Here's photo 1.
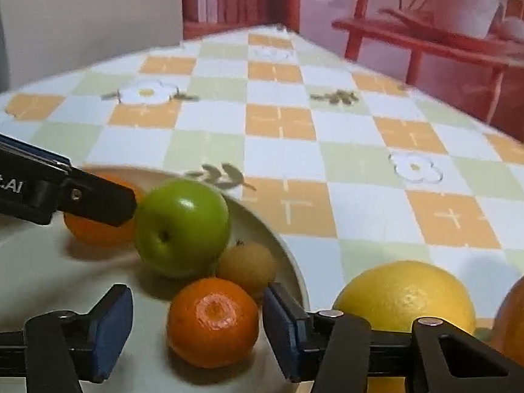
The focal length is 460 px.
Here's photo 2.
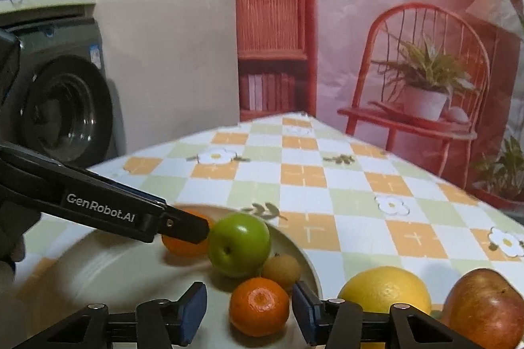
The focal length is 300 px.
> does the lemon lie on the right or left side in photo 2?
Right
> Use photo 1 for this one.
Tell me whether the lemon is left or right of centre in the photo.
Right
